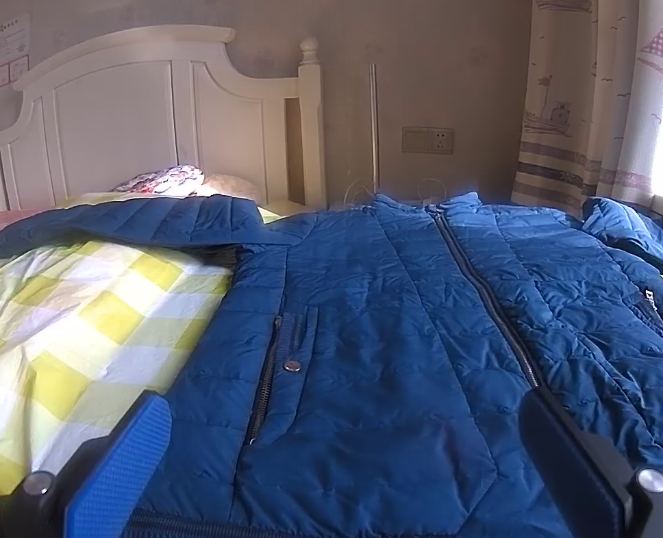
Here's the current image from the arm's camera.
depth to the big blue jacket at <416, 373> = 28 cm.
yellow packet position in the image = No yellow packet in this image.
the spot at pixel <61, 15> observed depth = 124 cm.
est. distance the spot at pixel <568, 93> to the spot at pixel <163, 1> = 137 cm.
